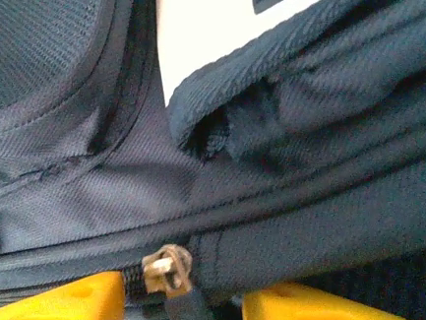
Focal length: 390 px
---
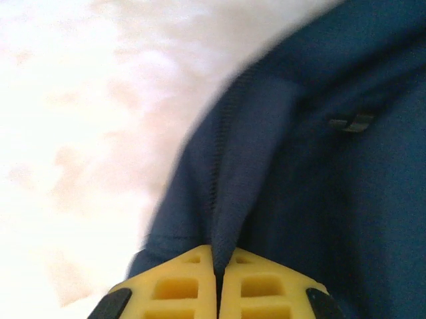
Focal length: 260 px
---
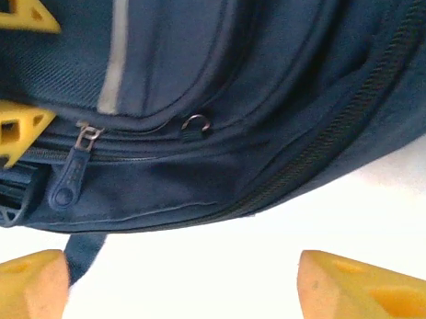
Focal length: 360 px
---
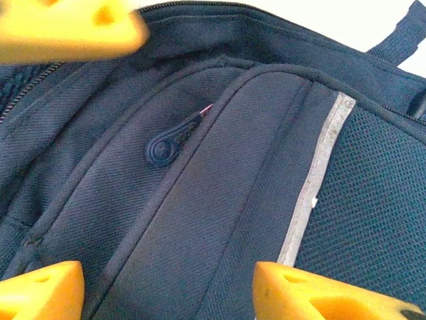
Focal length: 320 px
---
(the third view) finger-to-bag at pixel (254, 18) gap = 8.5 cm
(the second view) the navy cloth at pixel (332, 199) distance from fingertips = 8.2 cm
